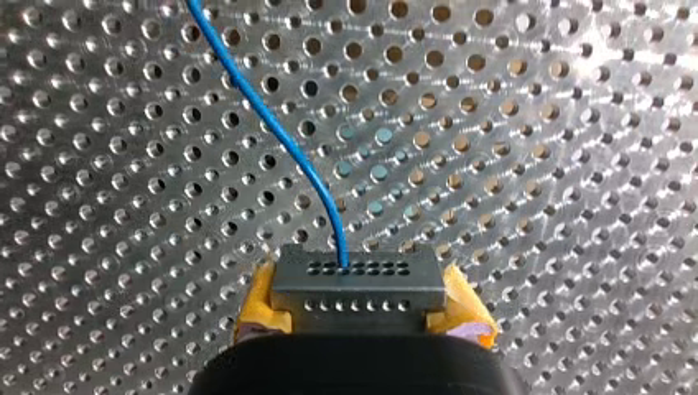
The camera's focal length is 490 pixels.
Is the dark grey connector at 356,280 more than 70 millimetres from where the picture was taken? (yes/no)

Yes.

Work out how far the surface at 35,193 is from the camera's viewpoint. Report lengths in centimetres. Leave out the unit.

28.0

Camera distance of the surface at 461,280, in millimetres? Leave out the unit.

137

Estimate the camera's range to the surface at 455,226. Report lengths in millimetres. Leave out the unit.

270

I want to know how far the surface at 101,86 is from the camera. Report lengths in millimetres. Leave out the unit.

260

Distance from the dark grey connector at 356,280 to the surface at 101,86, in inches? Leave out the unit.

8.0

